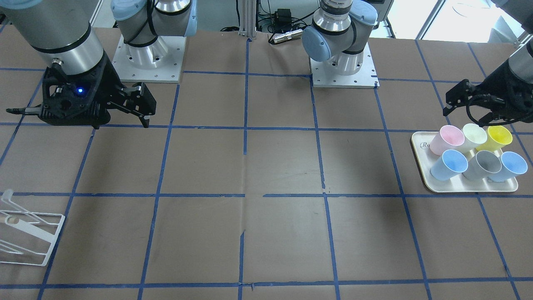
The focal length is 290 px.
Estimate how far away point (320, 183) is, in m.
0.883
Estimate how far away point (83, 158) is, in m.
0.893
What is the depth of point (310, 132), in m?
0.979
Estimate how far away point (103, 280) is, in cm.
72.2
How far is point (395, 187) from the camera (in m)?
0.887
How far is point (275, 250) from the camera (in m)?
0.778
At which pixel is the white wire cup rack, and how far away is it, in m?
(26, 237), 0.766 m
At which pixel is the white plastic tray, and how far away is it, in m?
(422, 141), 0.976 m
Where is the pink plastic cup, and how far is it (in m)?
(448, 137), 0.934 m
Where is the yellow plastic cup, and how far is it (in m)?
(498, 137), 0.937 m
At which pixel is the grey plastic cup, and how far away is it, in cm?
(484, 164), 88.6 cm
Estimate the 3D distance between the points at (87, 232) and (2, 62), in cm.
77.9
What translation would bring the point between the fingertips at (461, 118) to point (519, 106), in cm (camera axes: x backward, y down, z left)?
17.8, -0.2, 1.4
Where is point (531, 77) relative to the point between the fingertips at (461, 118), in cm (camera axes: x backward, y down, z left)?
18.1, -5.2, -0.5
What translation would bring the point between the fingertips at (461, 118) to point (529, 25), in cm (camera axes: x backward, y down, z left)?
21.0, -13.3, 2.7
